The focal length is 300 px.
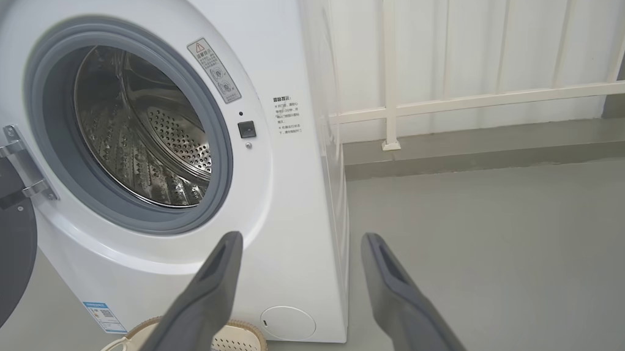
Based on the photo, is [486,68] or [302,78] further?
[486,68]

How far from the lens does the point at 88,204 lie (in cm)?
47.0

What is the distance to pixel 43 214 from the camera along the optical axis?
1.573ft

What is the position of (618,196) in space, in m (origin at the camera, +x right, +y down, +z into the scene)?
(0.842, 0.057, 0.840)

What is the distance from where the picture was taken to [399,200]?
97.2 centimetres

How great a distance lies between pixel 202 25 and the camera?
0.334 meters

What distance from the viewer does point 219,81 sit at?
36.2 cm

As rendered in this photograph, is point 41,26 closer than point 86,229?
Yes

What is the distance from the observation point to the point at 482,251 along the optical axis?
739 mm

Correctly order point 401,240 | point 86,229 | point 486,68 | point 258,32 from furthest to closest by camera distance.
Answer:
point 486,68
point 401,240
point 86,229
point 258,32

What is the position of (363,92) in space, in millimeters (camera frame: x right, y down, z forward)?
(178, -291, 1087)

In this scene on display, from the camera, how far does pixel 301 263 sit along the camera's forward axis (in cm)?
46.4

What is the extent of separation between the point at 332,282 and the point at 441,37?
88.9 cm

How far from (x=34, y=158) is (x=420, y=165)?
1.022m

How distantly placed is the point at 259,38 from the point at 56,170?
0.401 meters

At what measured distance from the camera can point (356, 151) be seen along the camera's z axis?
115.0 centimetres

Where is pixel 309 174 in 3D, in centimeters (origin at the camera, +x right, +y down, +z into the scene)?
(-0.4, 0.0, 38.8)

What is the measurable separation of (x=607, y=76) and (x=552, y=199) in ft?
1.464

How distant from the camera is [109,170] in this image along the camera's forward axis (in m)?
0.512

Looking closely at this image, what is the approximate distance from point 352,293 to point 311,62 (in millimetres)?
529

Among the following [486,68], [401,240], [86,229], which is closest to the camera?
[86,229]

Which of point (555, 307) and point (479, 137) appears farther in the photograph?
point (479, 137)

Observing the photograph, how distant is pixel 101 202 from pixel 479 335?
711mm
